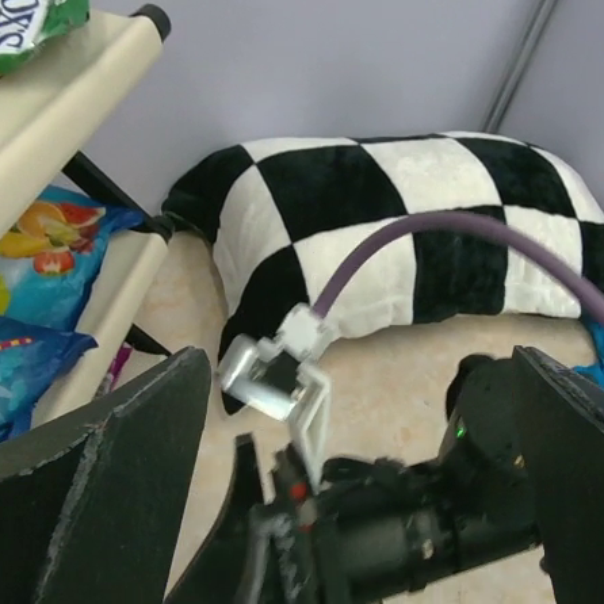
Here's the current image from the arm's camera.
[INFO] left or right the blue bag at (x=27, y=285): left
